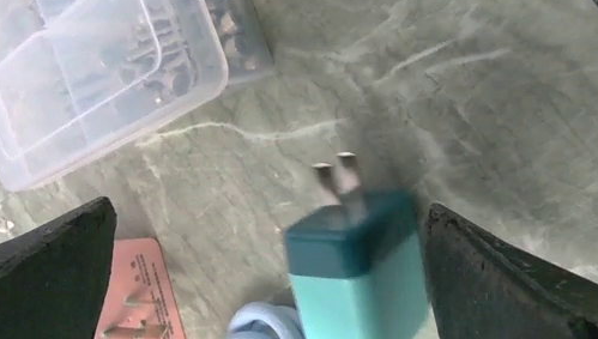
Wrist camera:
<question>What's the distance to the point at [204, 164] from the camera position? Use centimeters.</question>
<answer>Close to 21.8 centimetres.</answer>
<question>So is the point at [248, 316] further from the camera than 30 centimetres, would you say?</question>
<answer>No</answer>
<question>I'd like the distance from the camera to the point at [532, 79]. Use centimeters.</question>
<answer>Roughly 14.2 centimetres.</answer>
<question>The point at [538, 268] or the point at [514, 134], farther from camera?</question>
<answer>Looks like the point at [514, 134].</answer>
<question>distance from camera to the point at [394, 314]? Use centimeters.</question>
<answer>I'd estimate 15.0 centimetres.</answer>
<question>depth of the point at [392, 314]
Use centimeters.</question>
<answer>14.9 centimetres, roughly.</answer>
